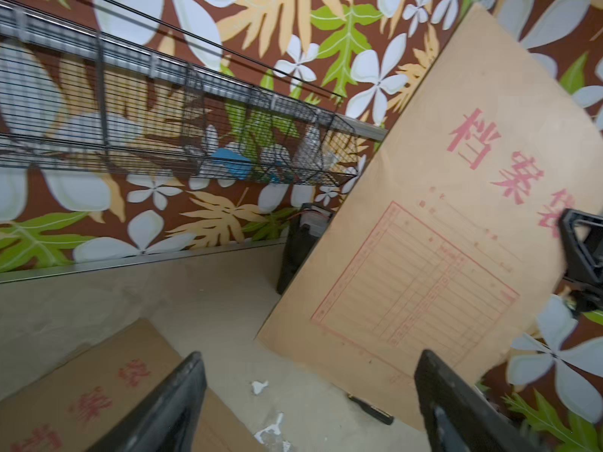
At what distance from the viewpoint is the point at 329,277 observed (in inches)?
8.11

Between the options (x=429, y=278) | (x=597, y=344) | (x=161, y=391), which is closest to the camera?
(x=161, y=391)

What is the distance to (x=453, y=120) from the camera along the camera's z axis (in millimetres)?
197

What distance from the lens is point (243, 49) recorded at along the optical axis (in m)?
0.452

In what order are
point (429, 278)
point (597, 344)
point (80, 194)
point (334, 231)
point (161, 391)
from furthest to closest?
point (597, 344), point (80, 194), point (429, 278), point (334, 231), point (161, 391)

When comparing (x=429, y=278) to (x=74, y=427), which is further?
(x=74, y=427)

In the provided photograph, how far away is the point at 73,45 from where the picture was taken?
1.090 feet

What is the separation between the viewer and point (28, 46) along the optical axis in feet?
1.091

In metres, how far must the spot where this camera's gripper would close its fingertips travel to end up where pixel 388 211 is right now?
0.139

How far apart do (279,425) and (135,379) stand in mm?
244

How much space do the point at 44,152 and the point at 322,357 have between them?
19.53 inches

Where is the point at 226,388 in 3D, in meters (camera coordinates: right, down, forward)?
(-0.129, 0.267, 0.456)

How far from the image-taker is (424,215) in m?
0.208

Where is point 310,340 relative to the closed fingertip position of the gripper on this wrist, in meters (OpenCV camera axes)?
(0.003, 0.042, 0.121)

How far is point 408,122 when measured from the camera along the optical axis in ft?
0.631

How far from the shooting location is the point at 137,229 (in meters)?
0.578

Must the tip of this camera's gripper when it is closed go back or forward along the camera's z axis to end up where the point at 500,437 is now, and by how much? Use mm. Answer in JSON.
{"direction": "back", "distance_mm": 39}

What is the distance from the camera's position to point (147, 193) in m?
0.537

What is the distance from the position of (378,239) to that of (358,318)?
6.7 centimetres

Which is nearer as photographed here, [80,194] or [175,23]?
[175,23]

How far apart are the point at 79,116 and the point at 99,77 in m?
0.073

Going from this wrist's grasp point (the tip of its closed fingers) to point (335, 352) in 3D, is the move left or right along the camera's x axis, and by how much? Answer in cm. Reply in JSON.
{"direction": "right", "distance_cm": 2.6}

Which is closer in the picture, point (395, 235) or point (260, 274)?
point (395, 235)

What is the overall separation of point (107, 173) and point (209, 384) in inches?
15.60

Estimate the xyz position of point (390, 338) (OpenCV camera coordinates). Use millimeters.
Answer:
(81, 95, 226)

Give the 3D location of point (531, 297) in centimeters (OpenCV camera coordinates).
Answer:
(23.6, 6.9, 24.7)

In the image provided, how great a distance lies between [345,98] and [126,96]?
1.516ft
